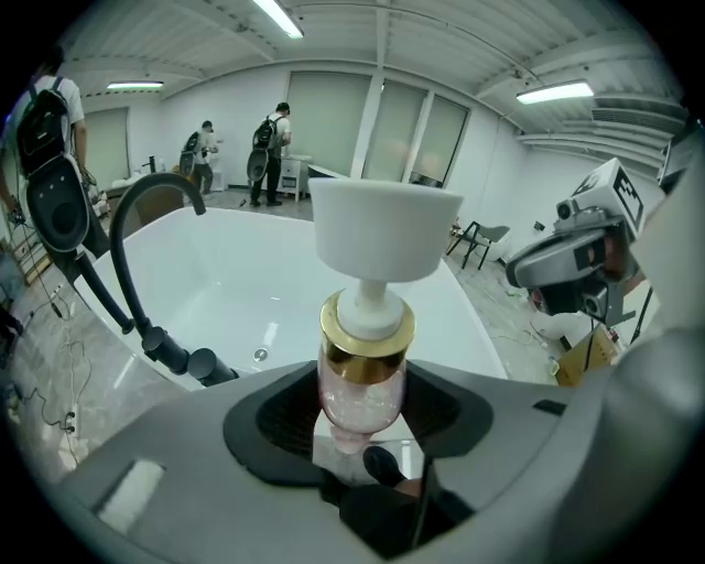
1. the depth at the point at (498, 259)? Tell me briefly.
Close to 2.96 m.
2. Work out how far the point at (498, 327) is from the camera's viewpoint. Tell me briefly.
Approximately 1.50 m.
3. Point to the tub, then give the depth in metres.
(237, 292), 0.85 m
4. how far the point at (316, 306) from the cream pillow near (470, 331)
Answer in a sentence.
No cream pillow in view, so I can't say.
